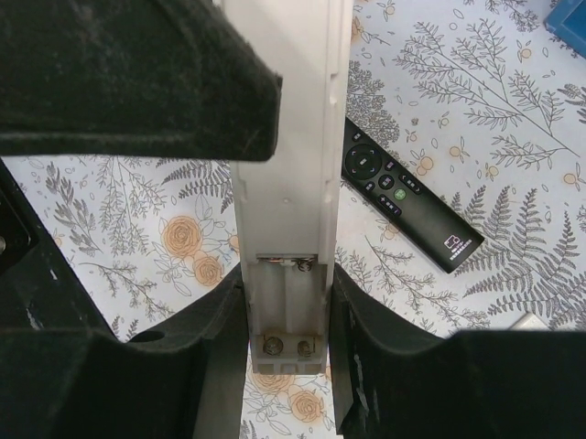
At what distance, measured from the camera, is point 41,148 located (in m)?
0.052

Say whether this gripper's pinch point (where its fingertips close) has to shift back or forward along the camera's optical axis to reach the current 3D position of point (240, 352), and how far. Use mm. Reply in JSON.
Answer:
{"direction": "back", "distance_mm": 39}

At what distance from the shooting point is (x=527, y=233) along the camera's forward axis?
0.926ft

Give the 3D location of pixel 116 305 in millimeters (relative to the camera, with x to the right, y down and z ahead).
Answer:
(-171, 80, 347)

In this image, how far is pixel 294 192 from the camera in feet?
0.357

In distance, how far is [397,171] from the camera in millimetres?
290

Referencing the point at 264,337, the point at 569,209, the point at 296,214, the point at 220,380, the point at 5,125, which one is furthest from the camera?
the point at 569,209

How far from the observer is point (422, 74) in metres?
0.303

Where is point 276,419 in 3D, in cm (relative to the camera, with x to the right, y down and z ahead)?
(-1.5, 17.2, 31.3)

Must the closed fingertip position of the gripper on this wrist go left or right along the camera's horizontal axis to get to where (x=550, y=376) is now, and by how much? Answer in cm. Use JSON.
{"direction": "right", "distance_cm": 2.4}

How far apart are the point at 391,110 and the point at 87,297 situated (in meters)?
0.340

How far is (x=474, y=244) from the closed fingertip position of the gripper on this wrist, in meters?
0.190

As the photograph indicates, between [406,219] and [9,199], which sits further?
[9,199]

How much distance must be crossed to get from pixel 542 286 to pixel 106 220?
390mm

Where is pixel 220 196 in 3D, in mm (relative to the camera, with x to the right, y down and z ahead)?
(-67, -25, 332)

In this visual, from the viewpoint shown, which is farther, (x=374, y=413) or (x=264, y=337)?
(x=264, y=337)

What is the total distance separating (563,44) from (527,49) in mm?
26

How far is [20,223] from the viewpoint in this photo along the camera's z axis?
0.369m

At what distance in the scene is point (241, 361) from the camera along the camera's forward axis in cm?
11.3

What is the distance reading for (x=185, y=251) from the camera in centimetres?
33.6

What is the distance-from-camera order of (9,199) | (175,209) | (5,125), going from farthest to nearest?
(9,199), (175,209), (5,125)

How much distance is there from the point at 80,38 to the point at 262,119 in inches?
1.02

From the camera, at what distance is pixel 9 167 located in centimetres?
38.0

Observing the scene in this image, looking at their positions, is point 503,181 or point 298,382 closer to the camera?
point 503,181

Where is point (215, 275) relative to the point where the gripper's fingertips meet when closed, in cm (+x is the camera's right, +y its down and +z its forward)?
(-7.0, 2.9, 18.0)

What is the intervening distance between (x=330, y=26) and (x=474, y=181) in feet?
0.813

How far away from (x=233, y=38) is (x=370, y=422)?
0.071 metres
